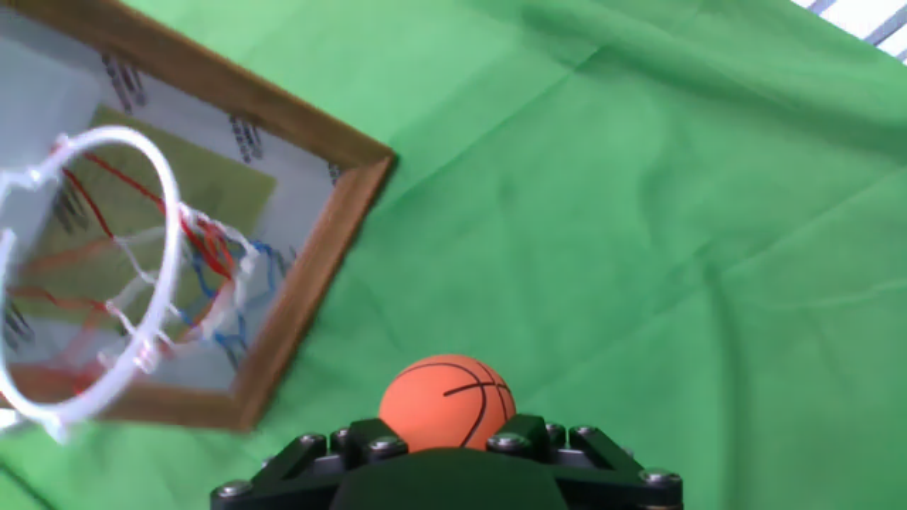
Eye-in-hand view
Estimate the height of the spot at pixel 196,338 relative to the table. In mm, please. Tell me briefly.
Its height is 69 mm.
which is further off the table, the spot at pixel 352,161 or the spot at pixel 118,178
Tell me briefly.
It's the spot at pixel 118,178.
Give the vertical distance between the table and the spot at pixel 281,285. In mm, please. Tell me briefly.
Its height is 28 mm.
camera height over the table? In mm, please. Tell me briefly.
It's 471 mm up.
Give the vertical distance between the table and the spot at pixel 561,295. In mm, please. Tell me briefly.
It's 0 mm up.
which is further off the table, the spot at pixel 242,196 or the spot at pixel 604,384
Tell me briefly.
It's the spot at pixel 242,196.
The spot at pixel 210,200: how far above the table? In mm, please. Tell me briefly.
It's 100 mm up.
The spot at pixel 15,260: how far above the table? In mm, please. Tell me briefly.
Its height is 185 mm.
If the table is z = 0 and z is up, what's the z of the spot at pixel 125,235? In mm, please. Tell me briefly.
It's 138 mm up.
